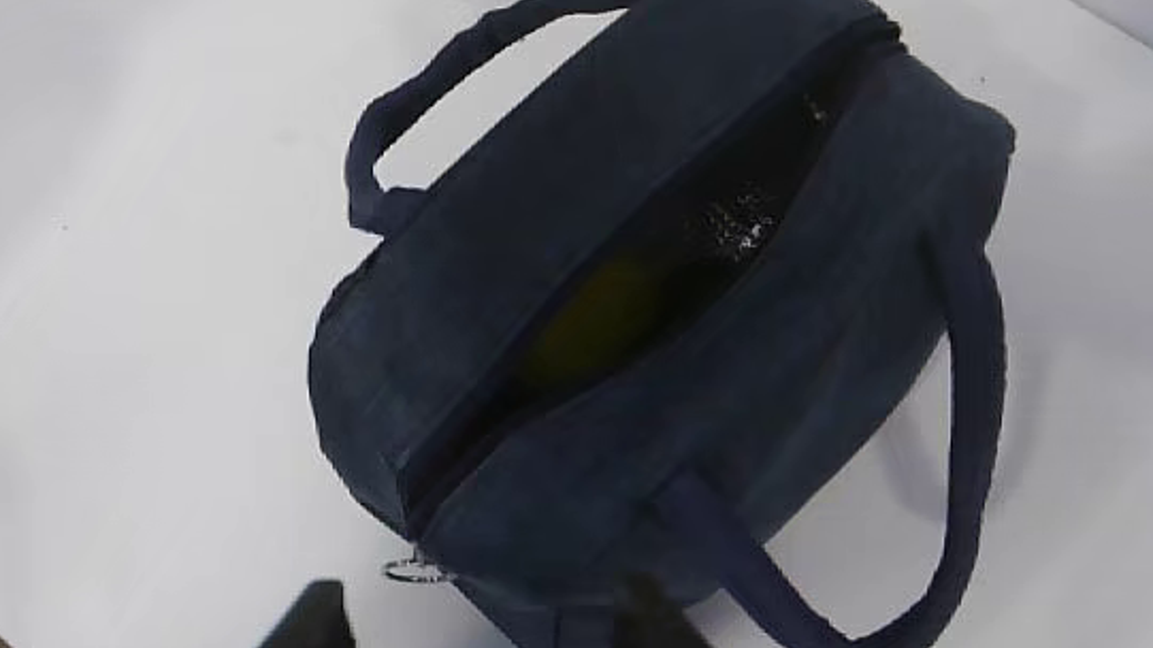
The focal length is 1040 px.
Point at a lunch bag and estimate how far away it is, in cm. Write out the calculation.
Position in the image: (608, 350)
Endpoints: (329, 301), (1002, 326)
Apparent size = √((1002 − 329)² + (326 − 301)²) = 673 px
Actual size ≈ 19.5 cm
Depth = focal length × actual size ÷ apparent size = 1040 × 19.5 ÷ 673 = 30.1 cm
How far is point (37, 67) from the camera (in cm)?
58.5
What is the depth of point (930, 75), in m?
0.308
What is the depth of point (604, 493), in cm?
28.0
